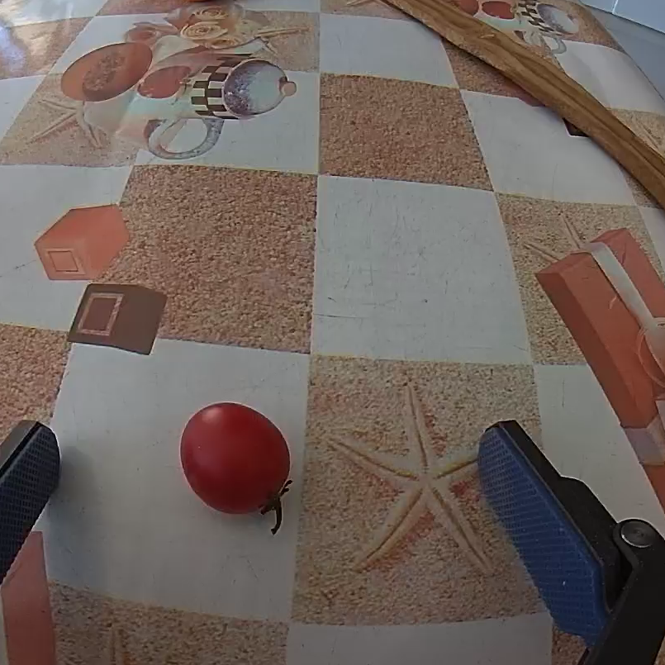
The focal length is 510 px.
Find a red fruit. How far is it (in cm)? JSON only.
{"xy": [230, 450], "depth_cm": 9.6}
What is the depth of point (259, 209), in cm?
15.7
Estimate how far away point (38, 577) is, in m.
0.09
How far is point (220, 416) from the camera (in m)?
0.10
